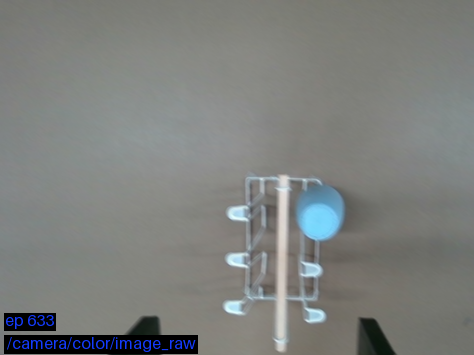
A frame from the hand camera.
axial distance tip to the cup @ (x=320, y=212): 29.5 centimeters
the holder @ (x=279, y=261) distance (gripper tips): 29.2 centimeters
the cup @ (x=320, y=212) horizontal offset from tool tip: Right 6.4 centimeters
